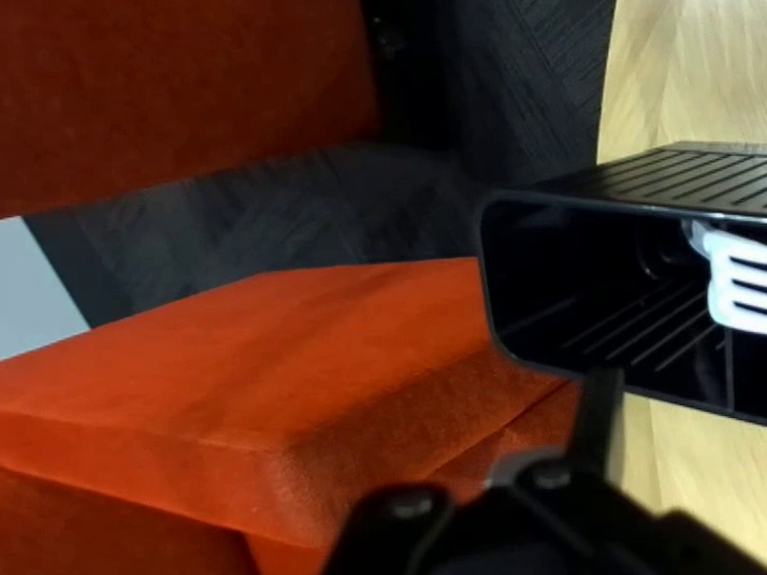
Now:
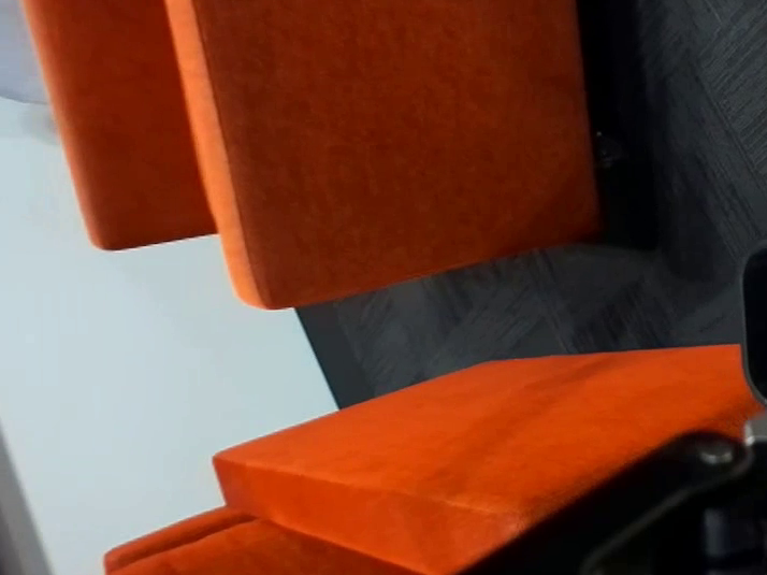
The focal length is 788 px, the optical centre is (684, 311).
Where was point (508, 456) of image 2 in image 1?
[275, 384]
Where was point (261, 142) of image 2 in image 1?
out of view
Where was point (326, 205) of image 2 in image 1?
[23, 97]
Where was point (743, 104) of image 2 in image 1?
out of view
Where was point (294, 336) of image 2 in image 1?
[25, 248]
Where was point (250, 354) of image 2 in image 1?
out of view
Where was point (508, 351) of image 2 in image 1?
[291, 260]
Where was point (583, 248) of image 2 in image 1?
[368, 148]
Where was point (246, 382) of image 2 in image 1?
out of view
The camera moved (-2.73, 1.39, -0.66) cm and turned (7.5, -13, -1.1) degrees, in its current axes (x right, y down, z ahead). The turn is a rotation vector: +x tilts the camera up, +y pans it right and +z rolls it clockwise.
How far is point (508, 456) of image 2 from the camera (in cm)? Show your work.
Same point in image 1: (275, 384)
Lens distortion: small
Corrected for the turn = (275, 384) rotated by (-7.5, 13, 1.1) degrees = (474, 474)
Shift in x = 474 − 508 = -34 px
Pixels from centre = 474 − 684 = -210 px
Depth = (focal length × move right − pixels from centre × move ahead) ÷ shift = (788 × (-2.73) − (-210) × (-0.66)) ÷ (-34) = (-2151.24 − 138.6) ÷ (-34) = -2289.84 ÷ (-34) = 67.3 cm
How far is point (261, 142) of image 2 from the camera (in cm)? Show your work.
Same point in image 1: out of view, so can't triangulate
Depth by eye ≈ 78.4 cm
